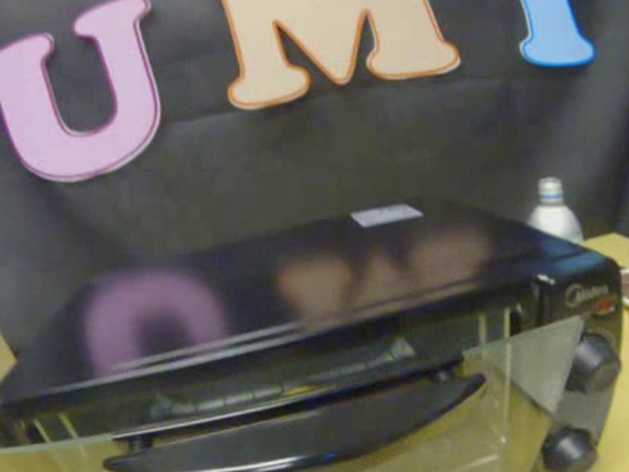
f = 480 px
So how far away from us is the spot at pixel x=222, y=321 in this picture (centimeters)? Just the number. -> 23.5
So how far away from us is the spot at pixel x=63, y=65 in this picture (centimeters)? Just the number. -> 62.3
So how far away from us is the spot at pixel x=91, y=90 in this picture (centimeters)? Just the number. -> 63.6
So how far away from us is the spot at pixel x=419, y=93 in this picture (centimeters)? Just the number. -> 68.2
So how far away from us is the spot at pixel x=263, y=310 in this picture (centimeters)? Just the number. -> 23.9
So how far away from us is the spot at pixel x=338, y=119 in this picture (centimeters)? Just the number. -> 68.1
